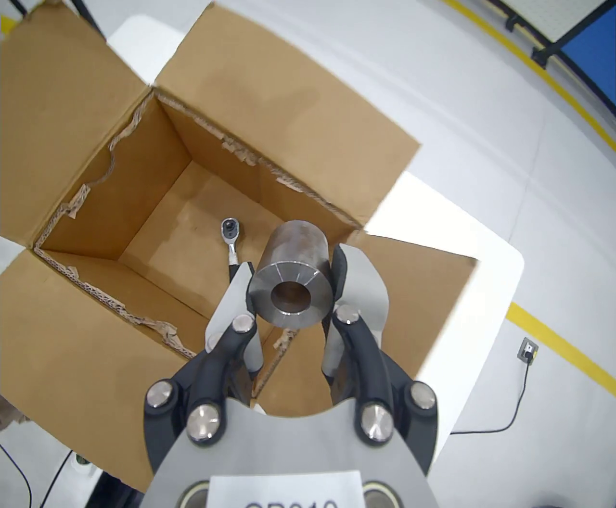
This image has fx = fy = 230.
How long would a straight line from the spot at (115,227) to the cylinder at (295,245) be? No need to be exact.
Roughly 0.34m
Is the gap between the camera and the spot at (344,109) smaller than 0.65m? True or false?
True
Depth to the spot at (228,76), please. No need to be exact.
Roughly 0.25m
